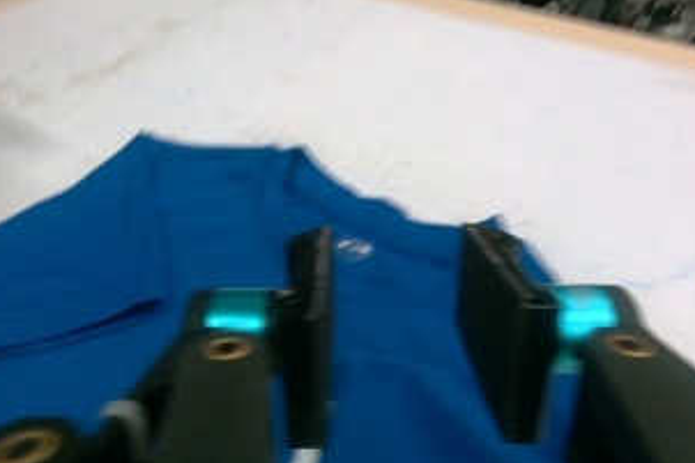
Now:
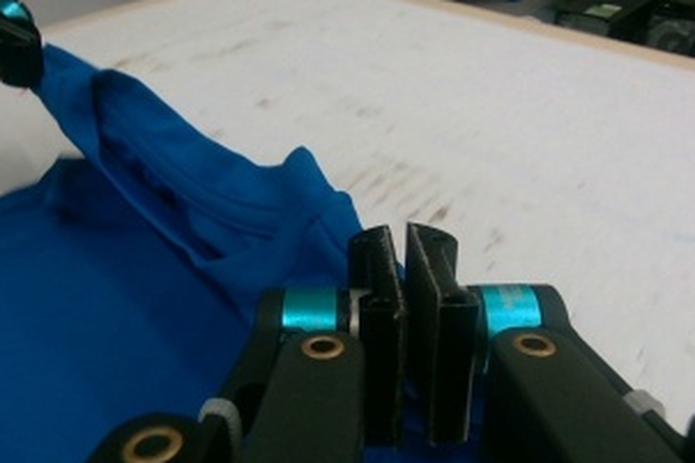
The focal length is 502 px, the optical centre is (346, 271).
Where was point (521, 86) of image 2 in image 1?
[448, 91]
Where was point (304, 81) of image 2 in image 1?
[205, 104]
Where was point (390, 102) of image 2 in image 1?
[305, 126]
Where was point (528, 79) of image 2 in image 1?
[455, 81]
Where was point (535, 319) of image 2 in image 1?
on the gripper
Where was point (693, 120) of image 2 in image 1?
[634, 123]
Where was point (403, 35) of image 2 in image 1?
[313, 29]
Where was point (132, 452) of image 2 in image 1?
on the gripper
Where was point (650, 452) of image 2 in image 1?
on the gripper
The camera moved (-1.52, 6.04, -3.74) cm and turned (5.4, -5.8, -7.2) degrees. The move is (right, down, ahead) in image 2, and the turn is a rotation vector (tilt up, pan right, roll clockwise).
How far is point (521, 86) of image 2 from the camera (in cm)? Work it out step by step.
Match in image 1: (448, 91)
Lens distortion: small
Corrected for the turn = (448, 91) rotated by (-5.4, 5.8, 7.2) degrees = (518, 156)
Parallax in y = 156 - 86 = 70 px
Pixels from centre = 156 - 271 = -115 px
Depth = (focal length * move down - pixels from centre * move ahead) / parallax = (502 * 6.04 - (-115) * (-3.74)) / 70 = (3032.08 - 430.1) / 70 = 2601.98 / 70 = 37.2 cm
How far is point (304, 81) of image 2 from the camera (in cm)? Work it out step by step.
Match in image 1: (205, 104)
Lens distortion: small
Corrected for the turn = (205, 104) rotated by (-5.4, 5.8, 7.2) degrees = (279, 146)
Parallax in y = 146 - 81 = 65 px
Pixels from centre = 146 - 271 = -125 px
Depth = (focal length * move down - pixels from centre * move ahead) / parallax = (502 * 6.04 - (-125) * (-3.74)) / 65 = (3032.08 - 467.5) / 65 = 2564.58 / 65 = 39.5 cm
